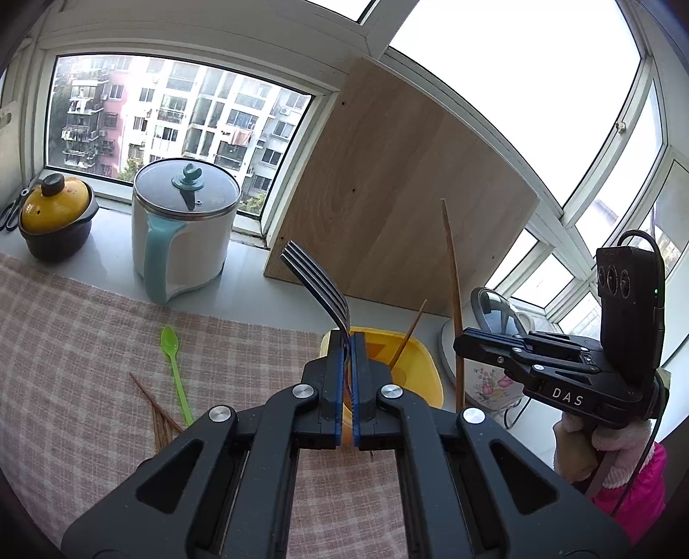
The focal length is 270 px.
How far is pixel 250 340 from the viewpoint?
1.186ft

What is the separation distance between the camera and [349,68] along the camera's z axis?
318 millimetres

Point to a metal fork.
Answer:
(316, 280)

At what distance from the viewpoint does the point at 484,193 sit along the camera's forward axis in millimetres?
484

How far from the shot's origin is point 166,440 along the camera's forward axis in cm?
19.9

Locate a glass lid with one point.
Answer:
(159,188)

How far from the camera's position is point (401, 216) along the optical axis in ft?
1.546

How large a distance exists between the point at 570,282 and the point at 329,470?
1.600m

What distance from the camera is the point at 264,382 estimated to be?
325 mm

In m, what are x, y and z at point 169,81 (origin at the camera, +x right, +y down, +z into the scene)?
(-0.317, -0.342, 0.301)

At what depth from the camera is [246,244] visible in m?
0.514

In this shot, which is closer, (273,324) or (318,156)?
(318,156)

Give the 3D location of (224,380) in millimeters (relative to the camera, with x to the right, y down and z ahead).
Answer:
(-157, 141, 297)

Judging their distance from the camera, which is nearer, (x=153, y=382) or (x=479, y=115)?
(x=153, y=382)

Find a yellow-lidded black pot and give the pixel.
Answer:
[53, 224]

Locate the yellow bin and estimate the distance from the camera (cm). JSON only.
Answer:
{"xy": [424, 366], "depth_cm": 30.6}

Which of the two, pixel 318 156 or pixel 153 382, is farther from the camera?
pixel 318 156

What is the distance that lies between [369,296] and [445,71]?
1.686 feet

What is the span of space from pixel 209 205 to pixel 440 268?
1.575 feet

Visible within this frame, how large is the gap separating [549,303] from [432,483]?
1705 mm

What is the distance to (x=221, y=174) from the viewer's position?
0.370 m
